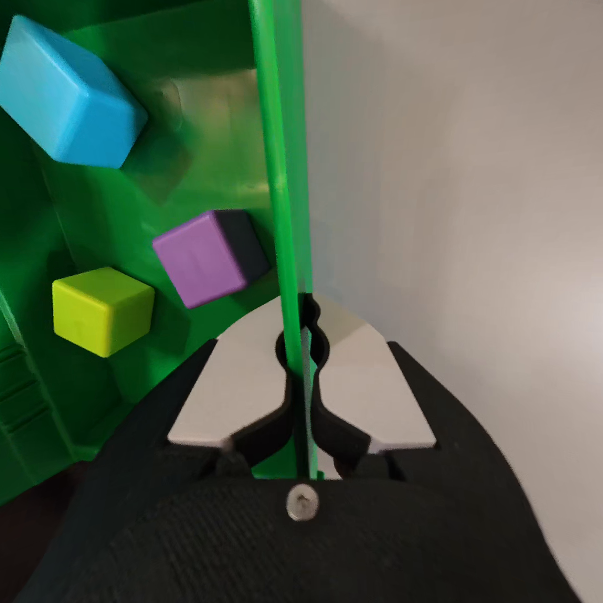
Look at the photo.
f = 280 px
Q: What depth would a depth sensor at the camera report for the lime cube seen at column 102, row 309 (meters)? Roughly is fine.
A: 0.15 meters
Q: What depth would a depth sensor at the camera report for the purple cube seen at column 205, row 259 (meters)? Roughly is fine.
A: 0.13 meters
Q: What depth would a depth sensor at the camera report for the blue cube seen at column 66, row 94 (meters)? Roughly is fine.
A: 0.12 meters
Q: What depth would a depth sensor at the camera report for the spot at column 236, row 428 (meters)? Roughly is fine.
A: 0.07 meters
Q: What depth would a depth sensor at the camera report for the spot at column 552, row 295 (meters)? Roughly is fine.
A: 0.15 meters
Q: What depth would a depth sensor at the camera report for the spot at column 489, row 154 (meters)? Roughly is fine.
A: 0.14 meters
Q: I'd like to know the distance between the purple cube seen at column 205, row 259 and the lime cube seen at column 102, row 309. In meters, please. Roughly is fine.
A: 0.07 meters
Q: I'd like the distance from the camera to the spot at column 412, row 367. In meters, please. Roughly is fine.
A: 0.09 meters
